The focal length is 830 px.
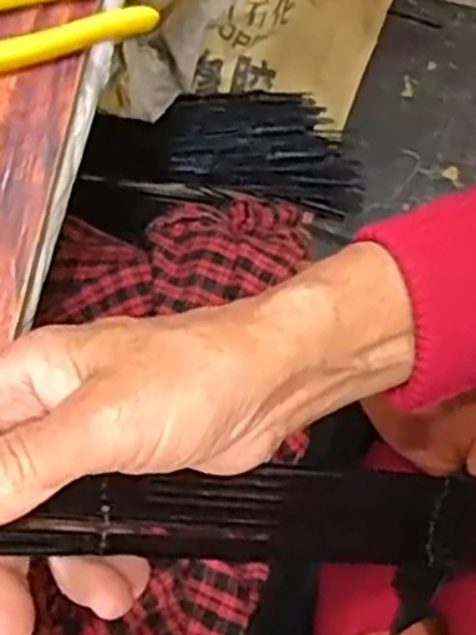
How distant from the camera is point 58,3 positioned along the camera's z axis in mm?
393

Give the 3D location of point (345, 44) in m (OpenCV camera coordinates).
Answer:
(0.157, -0.401, 1.219)

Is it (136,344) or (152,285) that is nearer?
(136,344)

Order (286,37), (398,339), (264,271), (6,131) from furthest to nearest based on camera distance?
(286,37) → (264,271) → (6,131) → (398,339)

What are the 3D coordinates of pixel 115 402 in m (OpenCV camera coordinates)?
(-0.037, 0.025, 0.245)

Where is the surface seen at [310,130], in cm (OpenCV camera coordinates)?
(10.2, -26.7, 118.1)

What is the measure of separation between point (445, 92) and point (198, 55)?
1.247 feet

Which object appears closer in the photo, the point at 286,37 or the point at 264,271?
the point at 264,271

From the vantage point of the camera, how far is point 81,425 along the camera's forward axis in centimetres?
24.4

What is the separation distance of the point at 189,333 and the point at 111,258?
0.358 metres

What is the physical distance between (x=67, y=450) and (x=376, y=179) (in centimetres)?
100.5

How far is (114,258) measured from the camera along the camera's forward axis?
60.3cm

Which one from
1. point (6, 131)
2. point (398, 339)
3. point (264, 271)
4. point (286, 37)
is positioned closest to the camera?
point (398, 339)

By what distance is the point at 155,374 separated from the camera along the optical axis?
24.9 centimetres

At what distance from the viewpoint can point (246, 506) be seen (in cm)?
30.6

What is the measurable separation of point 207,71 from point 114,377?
999mm

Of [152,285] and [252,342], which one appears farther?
[152,285]

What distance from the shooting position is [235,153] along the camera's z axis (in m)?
1.154

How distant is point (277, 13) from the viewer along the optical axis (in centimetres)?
116.6

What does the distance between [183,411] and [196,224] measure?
14.79 inches

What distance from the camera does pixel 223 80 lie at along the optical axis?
119.4cm

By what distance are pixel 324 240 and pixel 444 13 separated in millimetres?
419

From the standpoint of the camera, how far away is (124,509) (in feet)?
0.929
